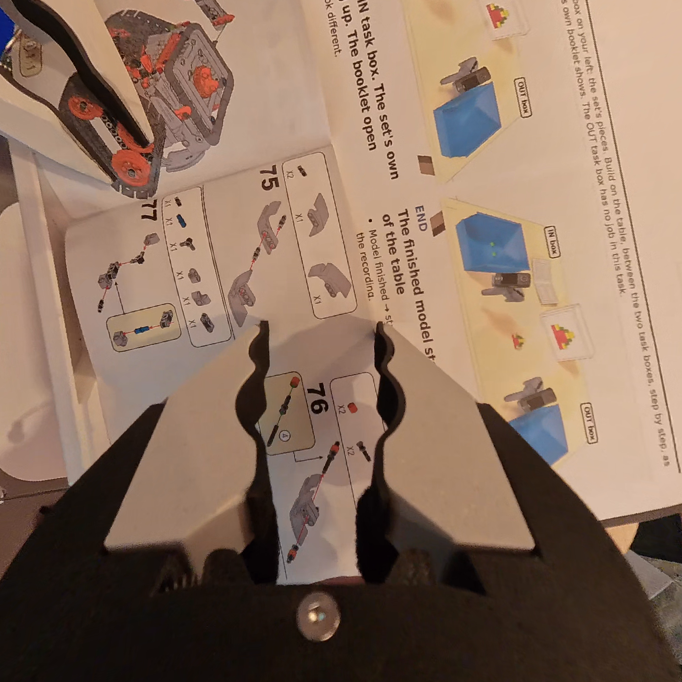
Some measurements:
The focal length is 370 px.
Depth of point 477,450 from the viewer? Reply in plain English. Depth: 3 inches.
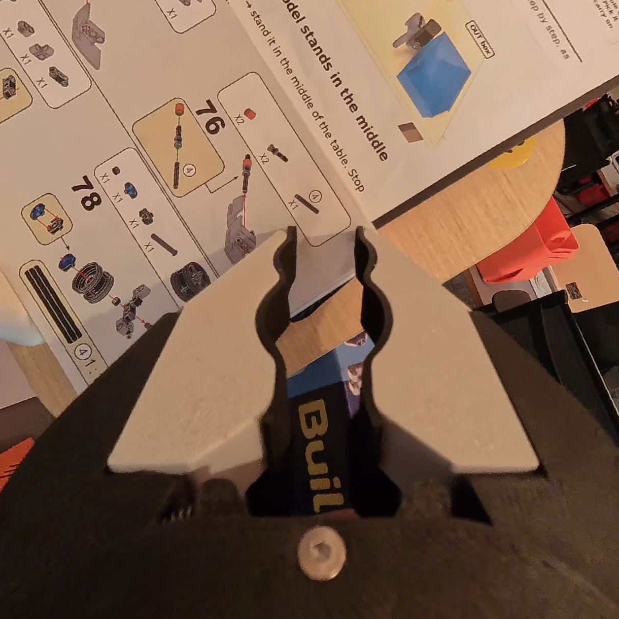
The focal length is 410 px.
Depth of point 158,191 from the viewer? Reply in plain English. Depth: 6 inches.
